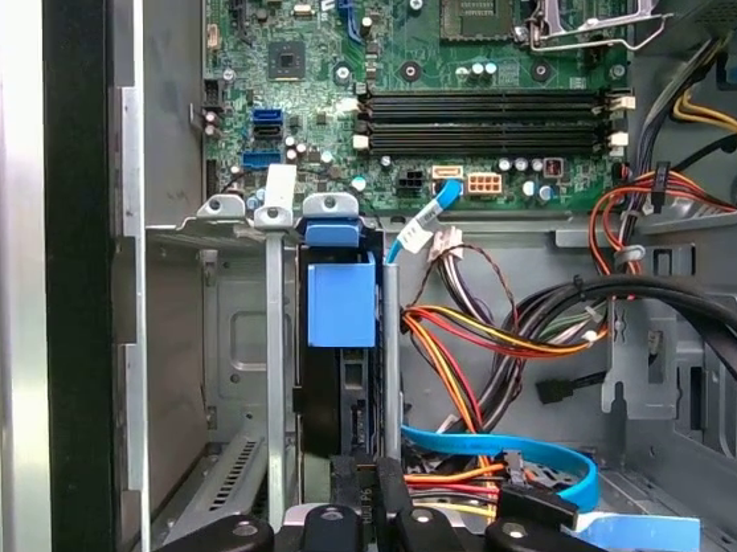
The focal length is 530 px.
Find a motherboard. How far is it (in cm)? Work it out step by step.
Position in the image: (390, 74)
Opposite edges: (205, 84), (625, 84)
Size in pixels = 625 − 205 = 420 px
Physical size ≈ 24.1 cm
Depth = focal length × physical size / size in pixels = 530 × 24.1 / 420 = 30.4 cm
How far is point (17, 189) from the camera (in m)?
0.33
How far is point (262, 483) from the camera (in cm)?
24.0
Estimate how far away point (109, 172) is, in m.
0.15
